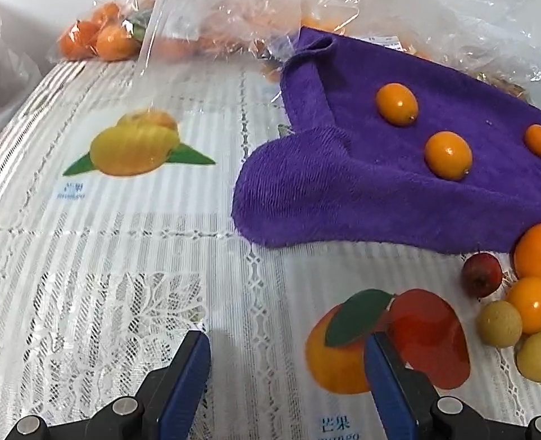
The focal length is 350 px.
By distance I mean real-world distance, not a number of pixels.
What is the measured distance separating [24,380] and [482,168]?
0.322m

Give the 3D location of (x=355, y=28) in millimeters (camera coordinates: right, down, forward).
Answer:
(82, -195, 304)

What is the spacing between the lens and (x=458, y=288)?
162 millimetres

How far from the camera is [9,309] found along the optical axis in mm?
117

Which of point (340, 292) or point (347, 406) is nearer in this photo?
point (347, 406)

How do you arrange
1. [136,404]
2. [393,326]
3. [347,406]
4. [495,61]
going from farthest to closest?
[495,61] > [393,326] > [347,406] > [136,404]

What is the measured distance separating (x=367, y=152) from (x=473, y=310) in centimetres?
12.0

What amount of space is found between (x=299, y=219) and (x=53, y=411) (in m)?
0.134

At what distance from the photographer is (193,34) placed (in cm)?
25.7

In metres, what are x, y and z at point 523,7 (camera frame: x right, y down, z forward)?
(0.302, -0.274, 0.278)

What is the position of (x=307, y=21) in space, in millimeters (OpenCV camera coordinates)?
(33, -198, 301)

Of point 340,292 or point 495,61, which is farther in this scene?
point 495,61

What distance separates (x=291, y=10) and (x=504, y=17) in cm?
27.5

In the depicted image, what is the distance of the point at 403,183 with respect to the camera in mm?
155

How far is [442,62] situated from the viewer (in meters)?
0.315

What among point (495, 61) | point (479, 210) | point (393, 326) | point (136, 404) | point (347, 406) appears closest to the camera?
point (136, 404)

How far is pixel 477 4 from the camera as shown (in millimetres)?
303

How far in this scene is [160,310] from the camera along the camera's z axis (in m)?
0.132

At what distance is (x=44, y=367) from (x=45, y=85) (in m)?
0.241

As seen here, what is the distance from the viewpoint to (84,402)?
3.99 inches

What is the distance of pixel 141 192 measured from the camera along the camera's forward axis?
0.172 metres

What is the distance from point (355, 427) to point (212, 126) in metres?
0.188

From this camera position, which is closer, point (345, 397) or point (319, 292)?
point (345, 397)
